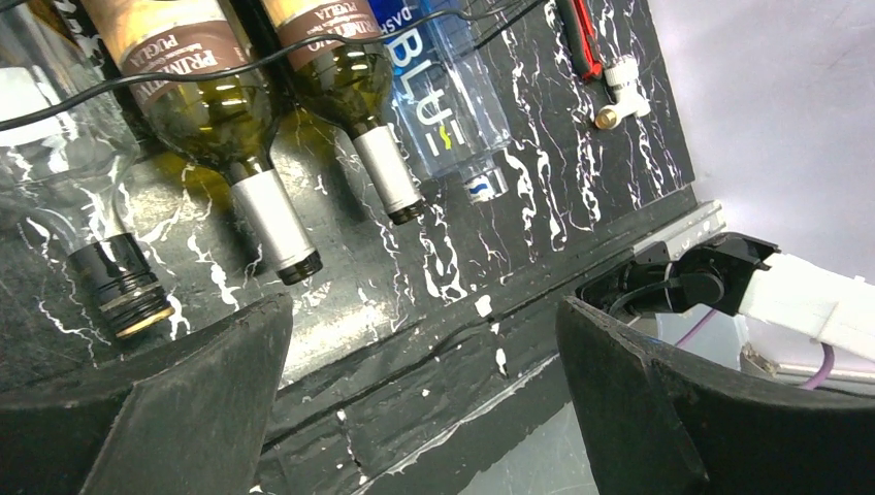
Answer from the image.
Moving the blue bottle @ (448, 103) and the wine bottle @ (174, 36) only sideways so that one eclipses the other as seen from the camera, which does the eclipsing, the blue bottle @ (448, 103) or the wine bottle @ (174, 36)?
The wine bottle
Suppose a hand passes sideways just in front of the lens, blocking the blue bottle @ (448, 103) later than the wine bottle @ (174, 36). From which side, right or left, did it enter?
Left
Suppose the camera faces due south. Is the blue bottle @ (448, 103) on the east or west side of the wine bottle @ (174, 36)?
West
